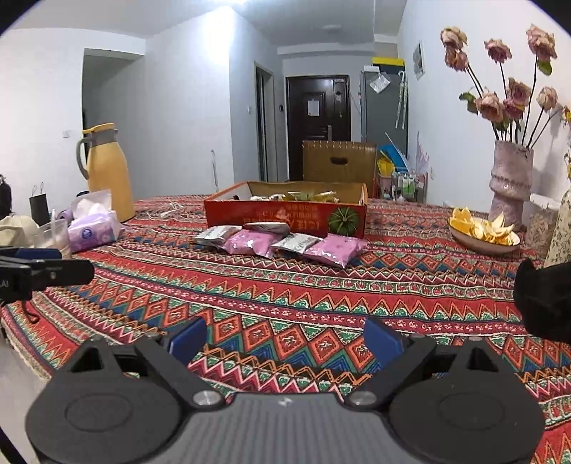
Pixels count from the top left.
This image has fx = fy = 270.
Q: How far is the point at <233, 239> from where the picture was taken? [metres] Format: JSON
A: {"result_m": 0.46}
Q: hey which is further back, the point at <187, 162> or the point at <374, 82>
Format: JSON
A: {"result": "point at <187, 162>"}
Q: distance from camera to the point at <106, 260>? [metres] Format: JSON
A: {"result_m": 0.45}
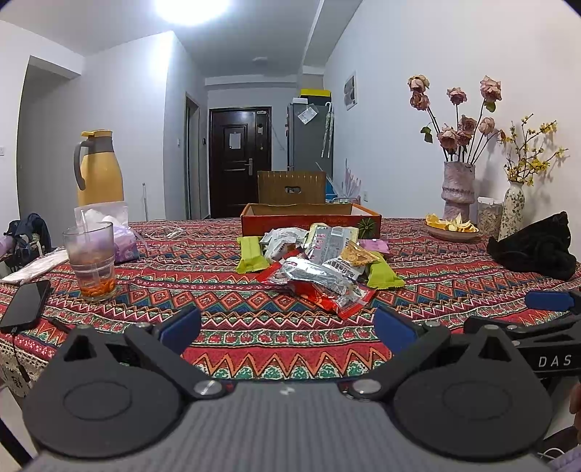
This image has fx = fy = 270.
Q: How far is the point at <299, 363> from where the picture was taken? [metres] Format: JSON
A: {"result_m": 0.23}
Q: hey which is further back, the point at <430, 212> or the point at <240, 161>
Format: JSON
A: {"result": "point at <240, 161>"}
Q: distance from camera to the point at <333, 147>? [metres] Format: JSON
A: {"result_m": 3.21}
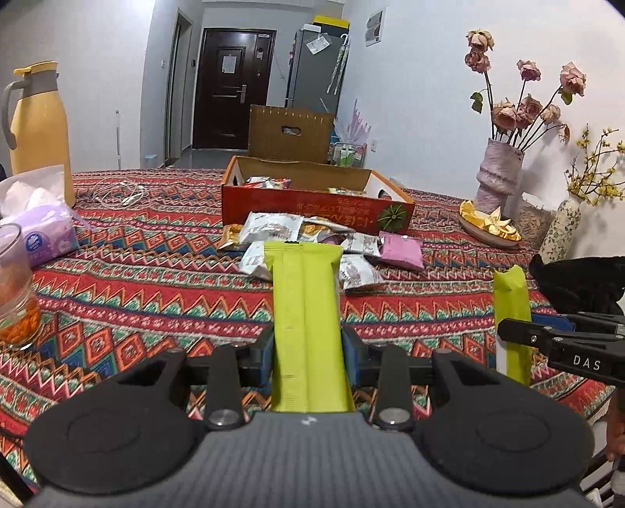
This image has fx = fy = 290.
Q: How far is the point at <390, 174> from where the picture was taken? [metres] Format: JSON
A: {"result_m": 1.75}
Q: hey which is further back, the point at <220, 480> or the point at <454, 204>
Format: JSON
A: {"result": "point at <454, 204>"}
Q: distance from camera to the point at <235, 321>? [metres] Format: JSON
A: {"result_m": 0.28}
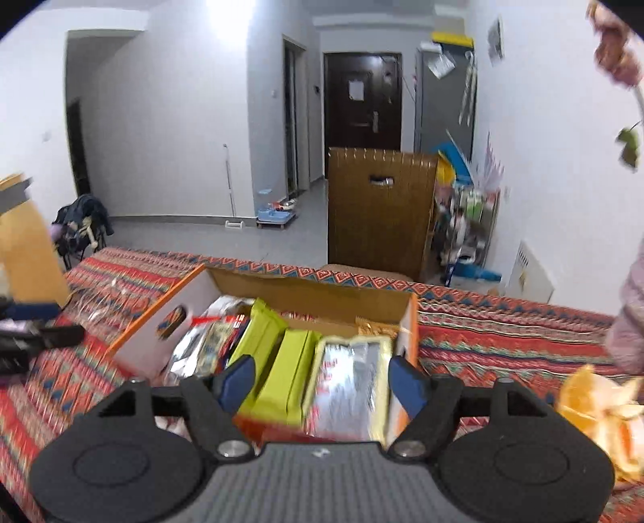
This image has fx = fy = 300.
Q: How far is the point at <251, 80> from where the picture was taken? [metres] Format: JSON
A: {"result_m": 2.17}
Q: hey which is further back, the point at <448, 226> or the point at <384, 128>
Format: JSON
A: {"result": "point at <384, 128>"}
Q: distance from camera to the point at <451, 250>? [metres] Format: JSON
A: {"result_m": 1.87}
